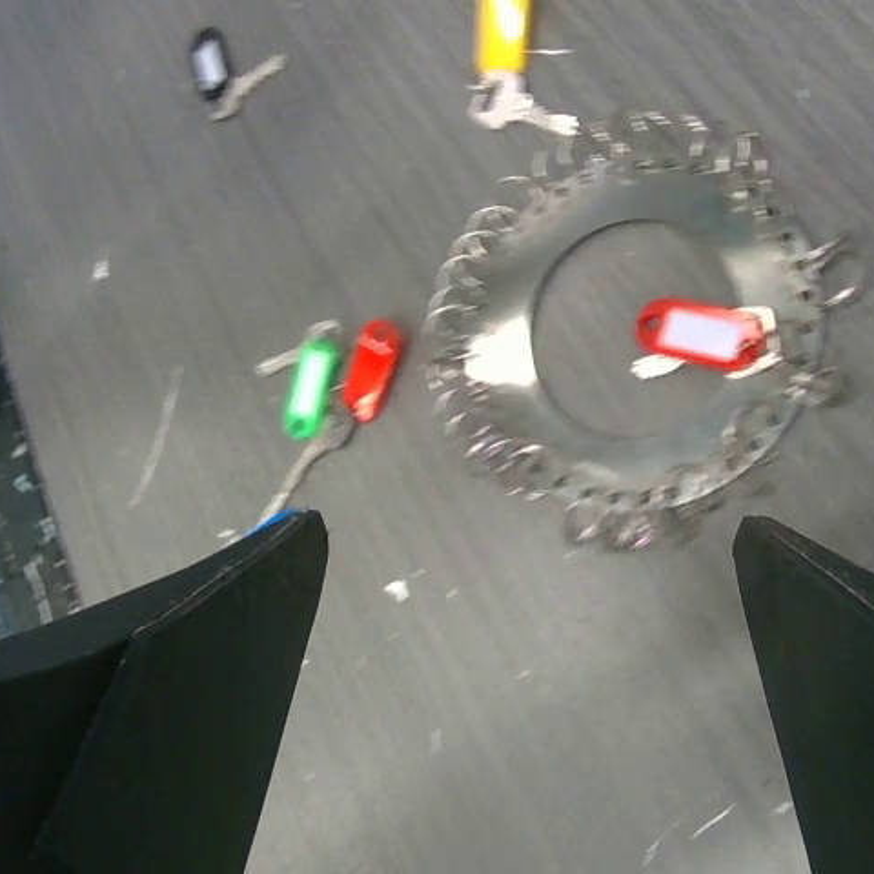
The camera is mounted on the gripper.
In the image, to move the yellow key at pixel (x=508, y=28) to the green key at pixel (x=319, y=359), is the direction down or up?
Options: down | up
down
For the yellow key at pixel (x=508, y=28) to reach the red key tag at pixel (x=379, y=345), which vertical direction in the image does it need to move?
Options: down | up
down
In this view, are the fingertips located to the left of the yellow key at pixel (x=508, y=28)?
Options: No | Yes
No
Which direction, right or left, takes the gripper farther from the red key tag?
Options: right | left
right
